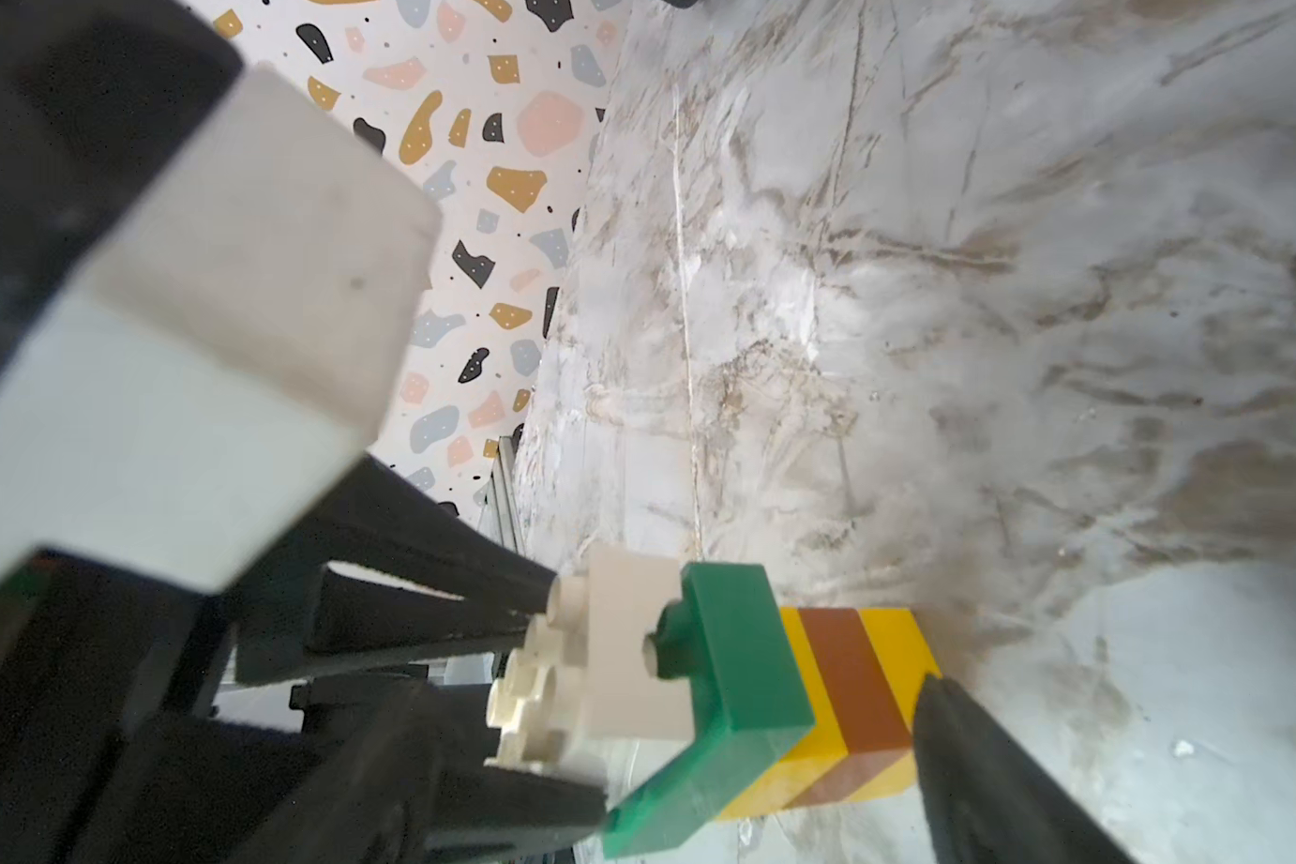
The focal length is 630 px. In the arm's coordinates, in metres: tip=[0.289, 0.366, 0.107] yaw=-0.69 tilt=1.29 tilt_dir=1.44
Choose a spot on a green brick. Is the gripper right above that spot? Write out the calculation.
Green brick: pixel (729, 699)
Where the gripper would land: (1064, 715)
Error right in the image ≈ -0.013 m
Error up in the image ≈ 0.002 m
Image right, in the arm's axes = (cos(yaw), sin(yaw)) = (cos(-0.69), sin(-0.69)) = (0.771, -0.637)
Image up, in the arm's axes = (-sin(yaw), cos(yaw)) = (0.637, 0.771)
Move = error right * image right + error up * image up = -0.013 * (0.771, -0.637) + 0.002 * (0.637, 0.771) = (-0.009, 0.010) m
Target = tip + move = (0.289, 0.366) + (-0.009, 0.010) = (0.280, 0.376) m
Distance to move = sqrt((-0.009)^2 + 0.010^2) = 0.013 m
Lined up (within 0.02 m)? 0.013 < 0.02, so yes
